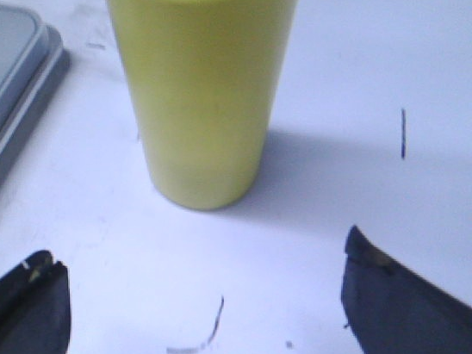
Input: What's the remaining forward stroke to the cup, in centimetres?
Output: 2.1
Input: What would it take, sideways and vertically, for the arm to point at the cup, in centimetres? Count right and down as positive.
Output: -0.1, -6.4
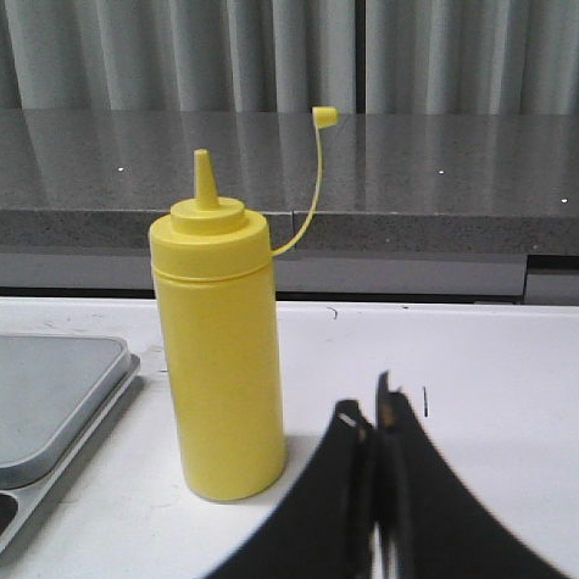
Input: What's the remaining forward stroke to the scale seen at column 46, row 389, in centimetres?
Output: 24.9
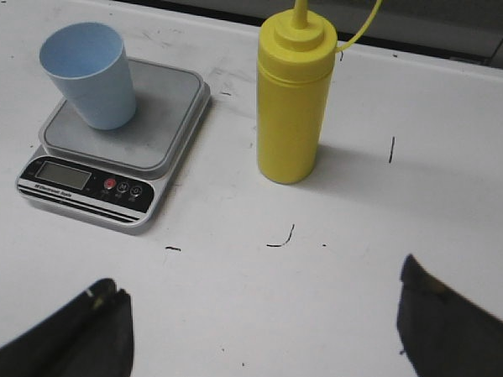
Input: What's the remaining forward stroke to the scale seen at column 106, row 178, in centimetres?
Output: 30.1
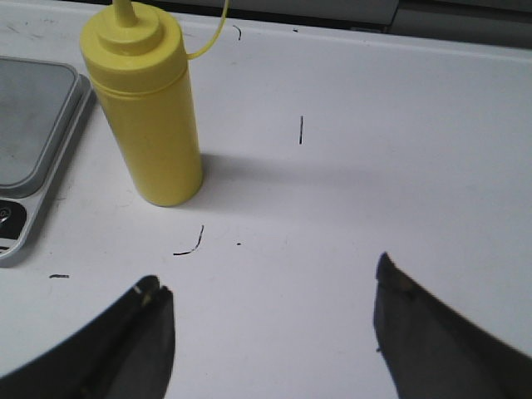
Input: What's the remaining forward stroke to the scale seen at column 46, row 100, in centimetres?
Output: 28.7
